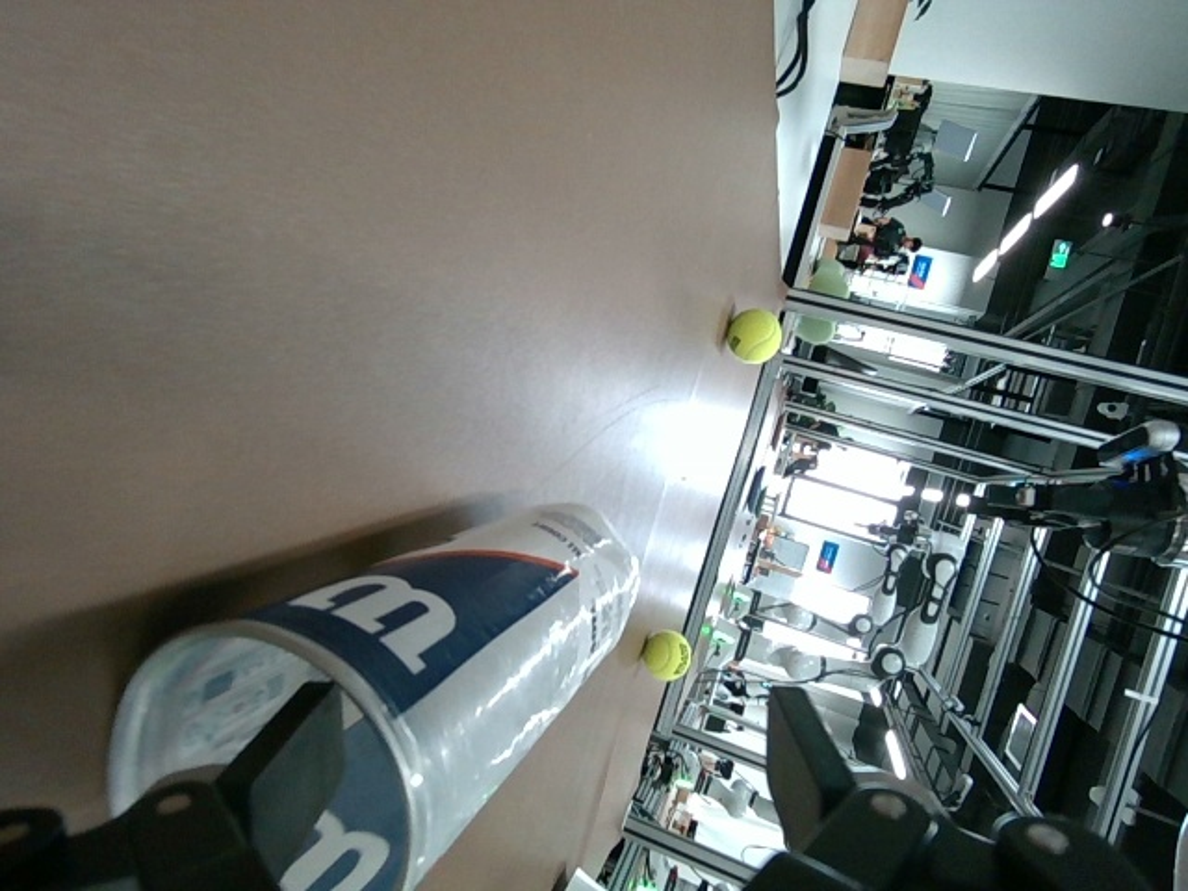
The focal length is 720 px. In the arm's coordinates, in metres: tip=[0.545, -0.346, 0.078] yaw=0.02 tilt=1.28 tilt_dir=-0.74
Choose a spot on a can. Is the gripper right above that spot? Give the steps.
Can: at (381, 711)
Going straight down, the gripper lands at: (449, 684)
Offset right in the picture ≈ -0.017 m
Offset up in the picture ≈ 0.016 m (measured parallel to the ground, though from here the point appears below the landing spot)
Picture right, in the arm's axes = (cos(yaw), sin(yaw)) = (cos(0.02), sin(0.02)) = (1.000, 0.020)
Picture up, in the arm's axes = (-sin(yaw), cos(yaw)) = (-0.020, 1.000)
Move = offset right * picture right + offset up * picture up = -0.017 * (1.000, 0.020) + 0.016 * (-0.020, 1.000) = (-0.017, 0.016) m
New position = tip + move = (0.545, -0.346) + (-0.017, 0.016) = (0.528, -0.330) m
Length of the move = sqrt((-0.017)^2 + 0.016^2) = 0.023 m
Lined up (within 0.02 m)? 0.023 >= 0.02, so no
